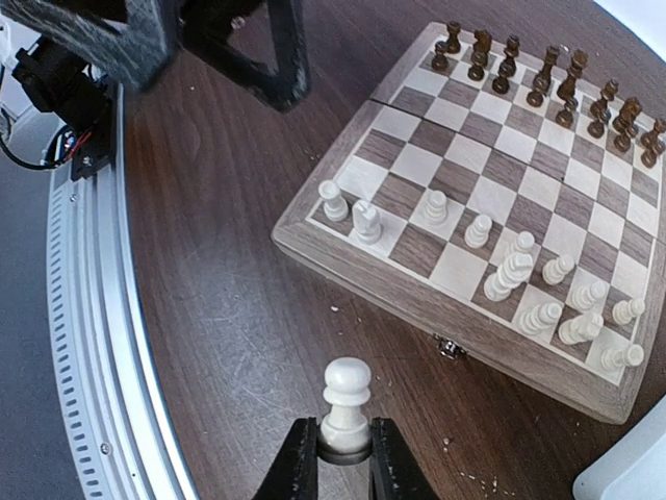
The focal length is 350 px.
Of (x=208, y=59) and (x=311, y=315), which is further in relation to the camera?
(x=311, y=315)

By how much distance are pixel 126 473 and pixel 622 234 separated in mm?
437

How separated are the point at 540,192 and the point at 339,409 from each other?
224 mm

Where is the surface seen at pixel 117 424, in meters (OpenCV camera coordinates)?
(-0.186, 0.149, 0.232)

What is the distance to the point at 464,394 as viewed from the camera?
21.2cm

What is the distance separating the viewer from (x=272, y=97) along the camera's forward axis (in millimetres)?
120

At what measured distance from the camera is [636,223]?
8.15 inches

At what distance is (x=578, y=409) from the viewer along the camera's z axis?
0.190 m

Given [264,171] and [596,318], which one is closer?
[596,318]

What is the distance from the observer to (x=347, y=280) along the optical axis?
0.759ft

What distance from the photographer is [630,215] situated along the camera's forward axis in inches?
8.28

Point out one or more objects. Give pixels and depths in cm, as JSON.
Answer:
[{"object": "small cream-white pawn", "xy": [346, 401], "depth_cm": 8.0}, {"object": "square wooden chessboard", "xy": [416, 295], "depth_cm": 21.8}, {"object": "dark brown-black chess figures", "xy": [541, 85], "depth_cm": 23.7}, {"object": "dark brown wooden table", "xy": [208, 313], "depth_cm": 25.9}]

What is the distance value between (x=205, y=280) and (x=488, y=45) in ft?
1.040

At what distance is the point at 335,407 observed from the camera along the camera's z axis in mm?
82

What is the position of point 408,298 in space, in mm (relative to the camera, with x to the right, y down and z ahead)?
(44, 32, 218)

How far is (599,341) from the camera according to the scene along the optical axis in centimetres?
18.5

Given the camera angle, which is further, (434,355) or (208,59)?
(434,355)

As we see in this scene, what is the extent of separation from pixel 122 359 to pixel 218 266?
12.2 cm
